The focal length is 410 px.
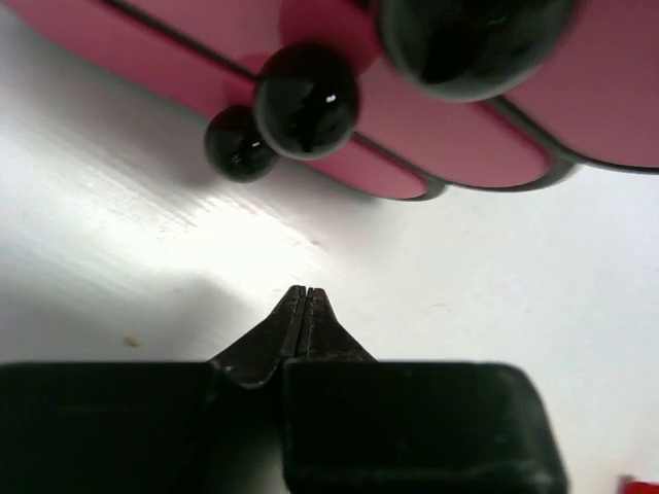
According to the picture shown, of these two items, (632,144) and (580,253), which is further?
(580,253)

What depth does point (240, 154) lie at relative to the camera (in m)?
0.157

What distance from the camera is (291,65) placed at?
0.100m

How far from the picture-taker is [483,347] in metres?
0.287

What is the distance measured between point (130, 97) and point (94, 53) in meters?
0.026

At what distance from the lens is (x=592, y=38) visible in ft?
0.246

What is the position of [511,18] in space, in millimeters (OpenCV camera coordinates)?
(26, -32, 55)

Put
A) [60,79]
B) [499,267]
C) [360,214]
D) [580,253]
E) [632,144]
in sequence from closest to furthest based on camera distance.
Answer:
1. [632,144]
2. [60,79]
3. [360,214]
4. [499,267]
5. [580,253]

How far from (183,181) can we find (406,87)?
11.6cm

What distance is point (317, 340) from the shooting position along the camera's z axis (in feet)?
0.311

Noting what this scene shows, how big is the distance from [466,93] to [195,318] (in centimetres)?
16.3

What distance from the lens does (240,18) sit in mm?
105

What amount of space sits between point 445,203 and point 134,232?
0.187 metres

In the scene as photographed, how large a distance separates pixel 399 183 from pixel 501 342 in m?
0.171

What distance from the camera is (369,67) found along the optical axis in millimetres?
108

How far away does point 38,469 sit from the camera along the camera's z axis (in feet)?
0.096

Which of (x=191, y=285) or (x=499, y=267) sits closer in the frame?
(x=191, y=285)

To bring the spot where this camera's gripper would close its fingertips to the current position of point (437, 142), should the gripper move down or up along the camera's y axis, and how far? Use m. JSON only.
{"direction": "up", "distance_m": 0.054}

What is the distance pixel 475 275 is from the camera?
11.03 inches

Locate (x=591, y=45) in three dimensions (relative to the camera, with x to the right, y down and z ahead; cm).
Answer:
(5.2, -3.9, 7.7)

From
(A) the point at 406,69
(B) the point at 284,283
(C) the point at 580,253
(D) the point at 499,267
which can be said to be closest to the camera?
(A) the point at 406,69

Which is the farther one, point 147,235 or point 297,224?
point 297,224

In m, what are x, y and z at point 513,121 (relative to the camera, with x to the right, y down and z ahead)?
(0.053, -0.036, 0.111)

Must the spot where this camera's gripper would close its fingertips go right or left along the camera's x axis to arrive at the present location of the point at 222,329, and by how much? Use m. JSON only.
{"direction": "left", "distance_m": 0.043}

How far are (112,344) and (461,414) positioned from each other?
178 mm

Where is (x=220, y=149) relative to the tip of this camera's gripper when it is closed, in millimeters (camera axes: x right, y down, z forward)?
(-34, -56, 7)

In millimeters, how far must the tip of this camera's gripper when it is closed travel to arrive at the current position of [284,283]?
65
